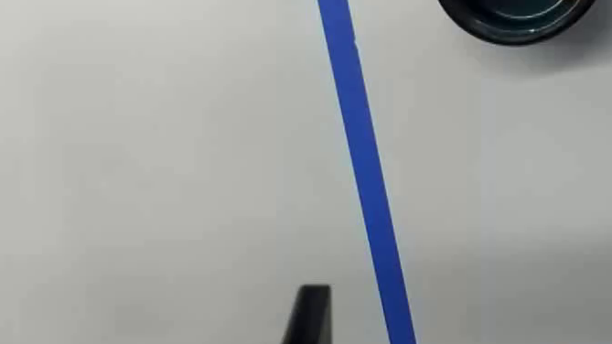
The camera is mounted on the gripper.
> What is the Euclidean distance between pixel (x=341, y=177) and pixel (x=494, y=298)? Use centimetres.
16.0 centimetres
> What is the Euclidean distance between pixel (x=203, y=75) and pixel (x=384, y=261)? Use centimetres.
21.4 centimetres
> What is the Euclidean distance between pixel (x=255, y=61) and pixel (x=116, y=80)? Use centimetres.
13.0 centimetres
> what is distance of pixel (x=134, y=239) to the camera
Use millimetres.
638 millimetres
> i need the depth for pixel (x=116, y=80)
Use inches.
23.8 inches
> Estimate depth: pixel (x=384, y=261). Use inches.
21.9 inches
